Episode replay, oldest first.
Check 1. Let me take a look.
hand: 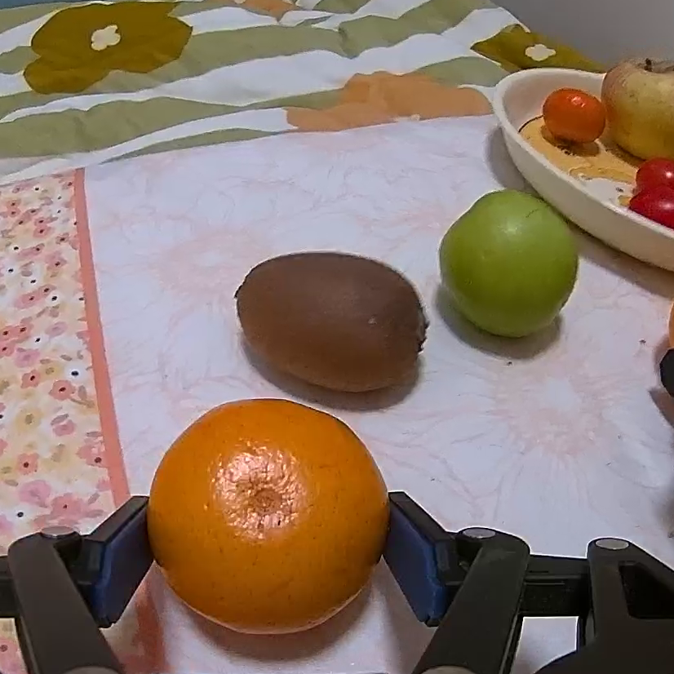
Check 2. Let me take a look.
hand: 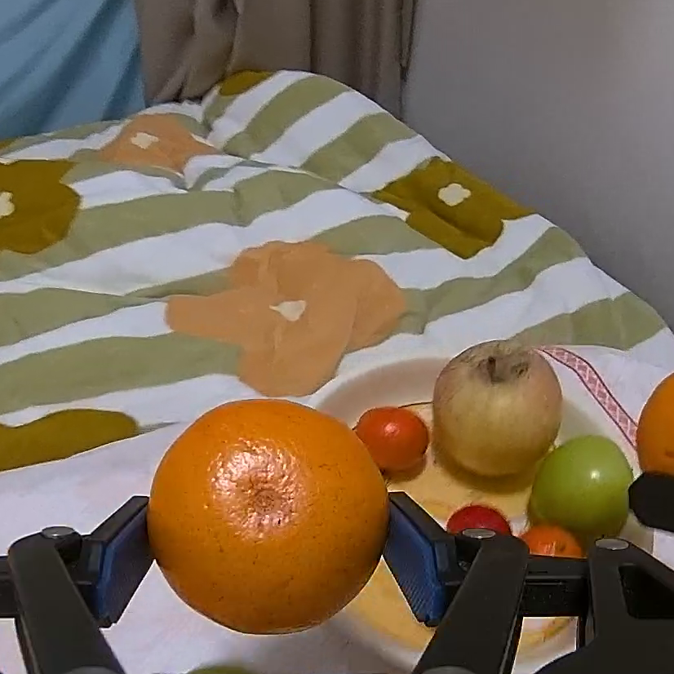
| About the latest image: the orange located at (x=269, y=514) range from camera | 4.9in. |
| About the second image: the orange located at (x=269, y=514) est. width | 2.2in. |
